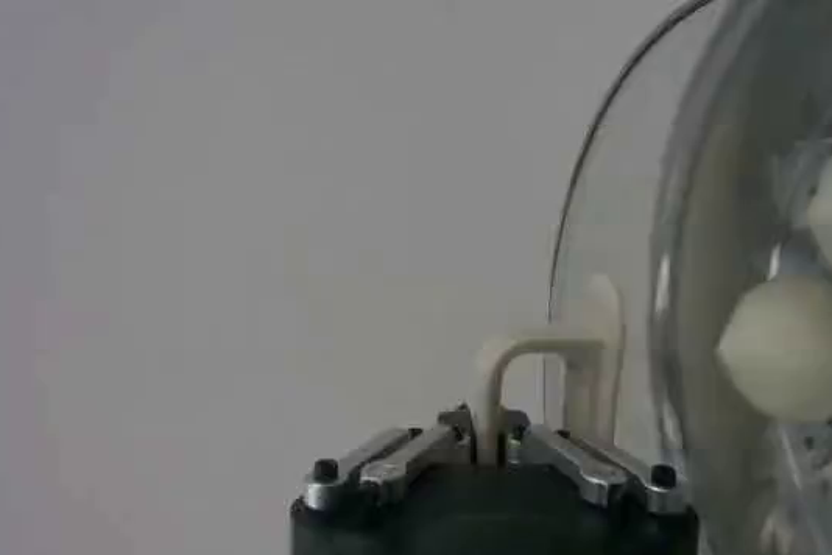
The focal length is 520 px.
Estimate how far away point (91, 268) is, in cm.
50.1
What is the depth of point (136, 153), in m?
0.48
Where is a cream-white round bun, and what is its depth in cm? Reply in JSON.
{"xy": [792, 346], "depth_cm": 23.9}
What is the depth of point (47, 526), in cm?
54.3
